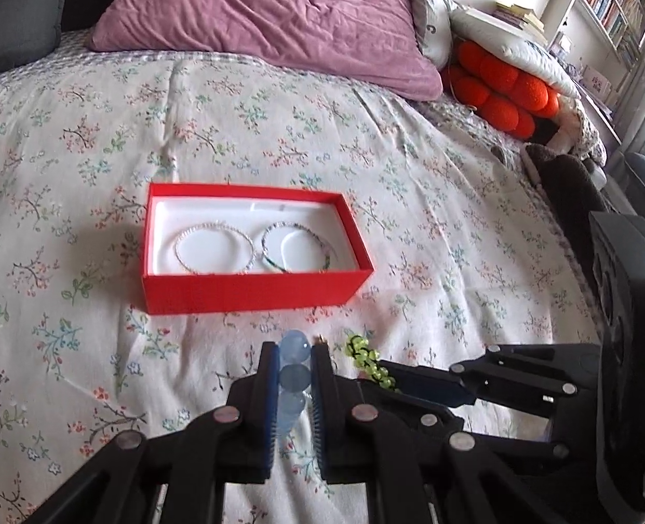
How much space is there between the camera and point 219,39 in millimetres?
478

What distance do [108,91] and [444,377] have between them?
1.593 ft

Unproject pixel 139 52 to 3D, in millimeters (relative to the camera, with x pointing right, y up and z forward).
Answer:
(-324, 394, 424)

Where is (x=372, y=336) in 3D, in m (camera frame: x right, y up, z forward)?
(0.046, -0.067, 0.281)

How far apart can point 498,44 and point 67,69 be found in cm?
95.6

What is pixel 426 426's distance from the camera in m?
0.119

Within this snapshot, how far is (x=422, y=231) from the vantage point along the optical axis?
403 mm

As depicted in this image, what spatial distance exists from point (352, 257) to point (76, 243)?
0.832 feet

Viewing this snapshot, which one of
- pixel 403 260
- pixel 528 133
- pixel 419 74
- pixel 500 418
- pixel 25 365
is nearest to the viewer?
pixel 25 365

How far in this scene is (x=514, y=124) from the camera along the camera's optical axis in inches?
31.03

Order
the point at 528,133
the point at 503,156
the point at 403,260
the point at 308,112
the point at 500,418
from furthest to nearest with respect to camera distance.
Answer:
the point at 528,133, the point at 503,156, the point at 308,112, the point at 403,260, the point at 500,418

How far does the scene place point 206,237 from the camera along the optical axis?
242 mm

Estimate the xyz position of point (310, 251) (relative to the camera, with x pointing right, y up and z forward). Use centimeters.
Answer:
(-1.1, 0.9, 27.9)

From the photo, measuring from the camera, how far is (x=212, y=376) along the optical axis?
0.211 metres

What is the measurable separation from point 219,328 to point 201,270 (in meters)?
0.048

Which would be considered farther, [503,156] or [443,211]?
[503,156]

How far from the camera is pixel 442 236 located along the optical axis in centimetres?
40.9

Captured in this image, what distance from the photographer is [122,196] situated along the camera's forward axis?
26.6 centimetres

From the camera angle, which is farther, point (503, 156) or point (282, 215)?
point (503, 156)

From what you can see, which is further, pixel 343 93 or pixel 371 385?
pixel 343 93

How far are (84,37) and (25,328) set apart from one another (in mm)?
743

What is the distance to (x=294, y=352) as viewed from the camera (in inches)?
4.53

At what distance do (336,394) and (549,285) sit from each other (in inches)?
19.41
